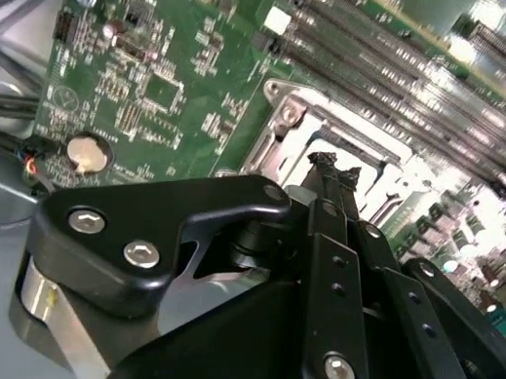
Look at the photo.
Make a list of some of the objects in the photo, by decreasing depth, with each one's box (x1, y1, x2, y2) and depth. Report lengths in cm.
1. gray cable: [33, 168, 57, 194], 19.2 cm
2. black memory slot: [278, 42, 496, 183], 18.0 cm

